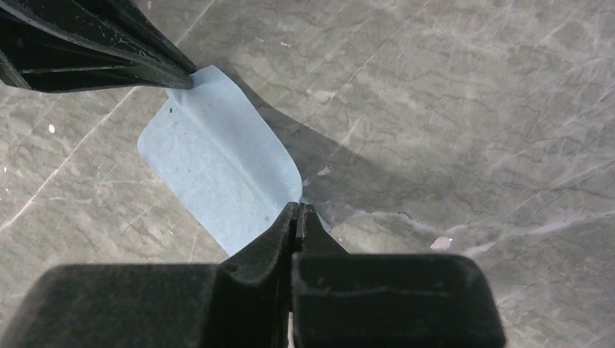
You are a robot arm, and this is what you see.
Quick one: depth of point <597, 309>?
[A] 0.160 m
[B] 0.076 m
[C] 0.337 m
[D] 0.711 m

A

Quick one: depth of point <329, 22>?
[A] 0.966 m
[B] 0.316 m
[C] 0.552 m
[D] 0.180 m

D

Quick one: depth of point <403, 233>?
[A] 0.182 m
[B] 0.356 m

A

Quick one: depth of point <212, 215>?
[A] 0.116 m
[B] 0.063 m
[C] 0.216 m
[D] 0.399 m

C

